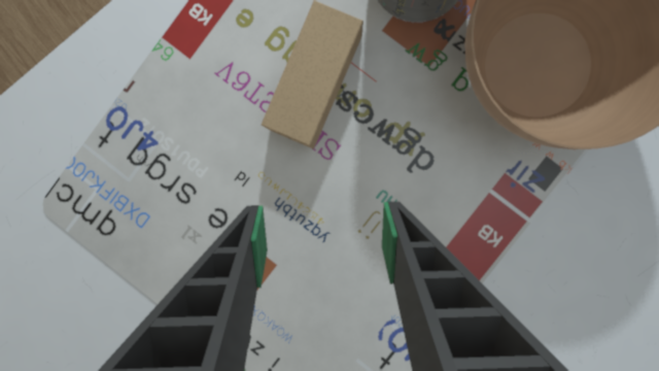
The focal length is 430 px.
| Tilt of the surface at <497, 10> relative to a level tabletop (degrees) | 56 |
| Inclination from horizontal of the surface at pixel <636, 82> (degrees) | 64 |
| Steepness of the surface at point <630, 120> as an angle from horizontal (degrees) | 75 |
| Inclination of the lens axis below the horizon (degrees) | 87 |
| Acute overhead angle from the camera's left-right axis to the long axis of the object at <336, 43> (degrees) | 67 |
